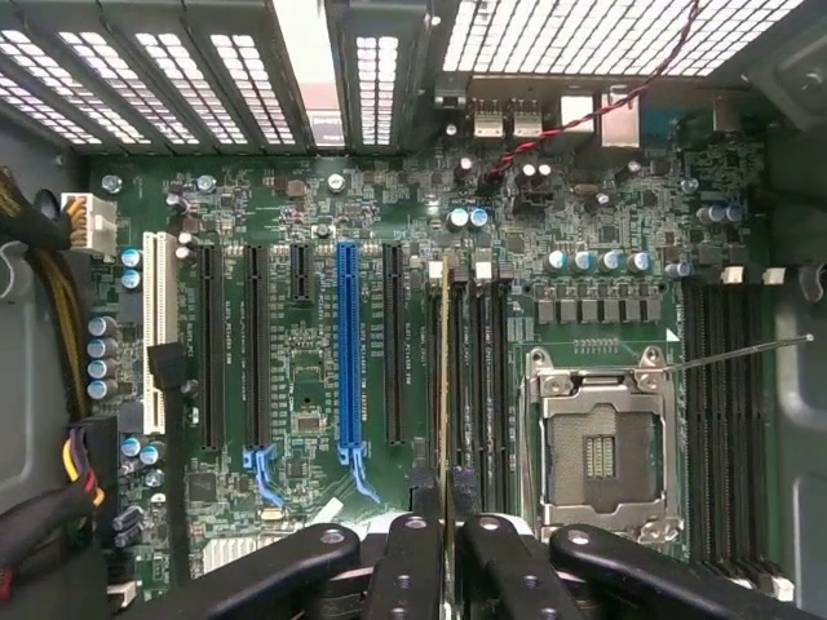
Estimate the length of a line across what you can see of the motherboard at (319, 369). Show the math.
Real size ≈ 28.2 cm
Opposite edges: (96, 379), (708, 352)
Size in the image = sqrt((708 - 96)^2 + (379 - 352)^2) = 613 px
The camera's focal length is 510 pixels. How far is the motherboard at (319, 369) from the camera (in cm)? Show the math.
Distance from the camera = focal length * real size / size in the image = 510 * 28.2 / 613 = 23.5 cm
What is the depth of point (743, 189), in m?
0.249
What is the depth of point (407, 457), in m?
0.233
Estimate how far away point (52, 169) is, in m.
0.212
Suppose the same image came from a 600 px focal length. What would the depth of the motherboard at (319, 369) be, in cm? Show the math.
Distance from the camera = focal length * real size / size in the image = 600 * 28.2 / 613 = 27.6 cm
